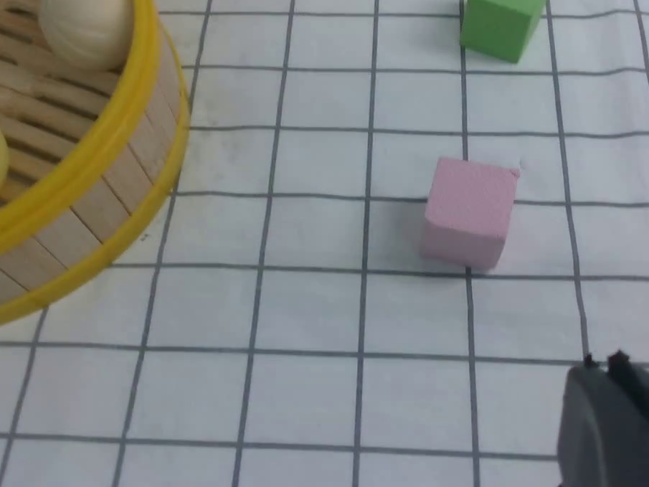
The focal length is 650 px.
**Find the steamer basket. Give the pixel, then the depth in cm.**
(89, 196), 27.4 centimeters

**what is distance of the point at (72, 125) to the camera
(in cm) Tell me briefly.**
Close to 31.7 centimeters.

**Does the point at (520, 14) lie beyond 80 centimeters of the camera? Write 1 for yes and 0 for no.**
0

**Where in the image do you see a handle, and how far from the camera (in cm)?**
I don't see a handle.

